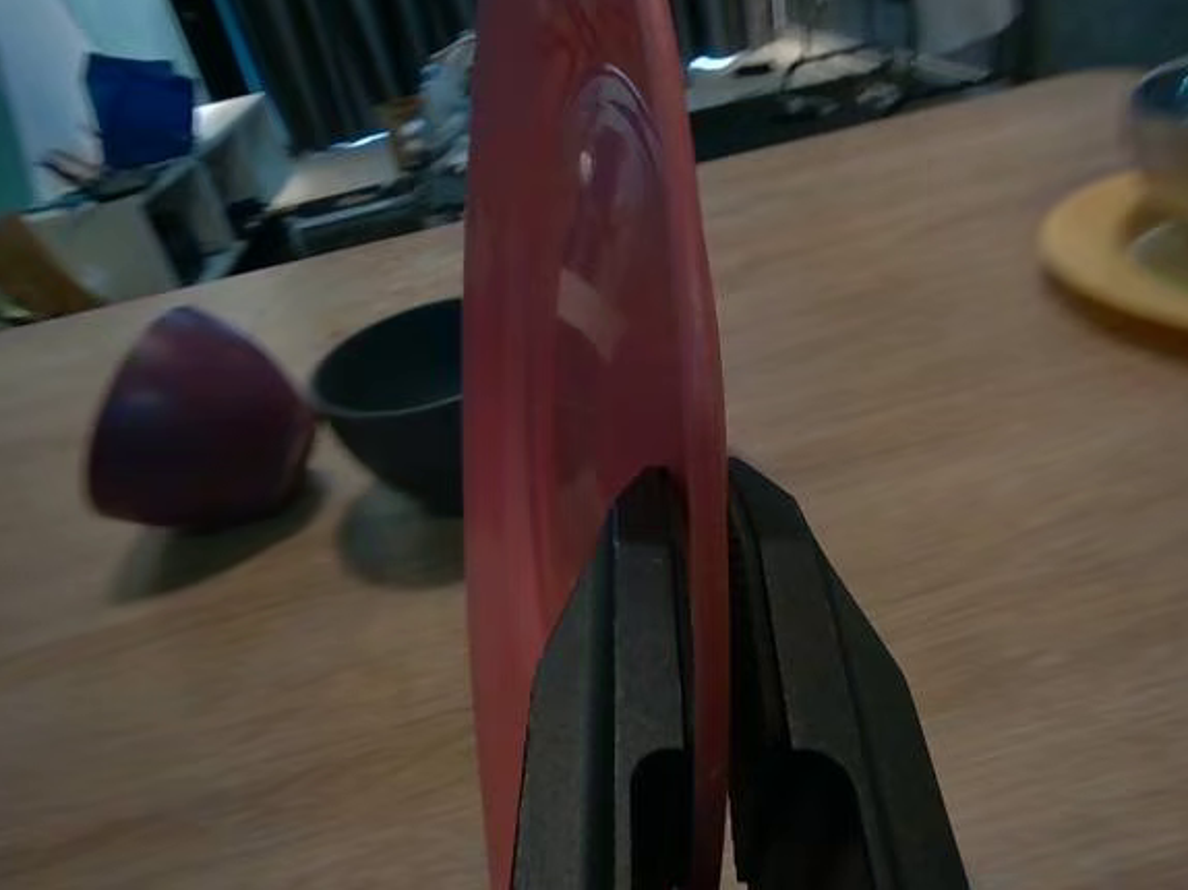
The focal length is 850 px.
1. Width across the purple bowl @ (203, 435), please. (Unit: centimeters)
7.6 centimeters
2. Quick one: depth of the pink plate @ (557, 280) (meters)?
0.169 meters
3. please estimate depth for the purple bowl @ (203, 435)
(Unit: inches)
12.1 inches
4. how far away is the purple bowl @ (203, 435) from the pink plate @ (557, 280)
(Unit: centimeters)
19.7 centimeters
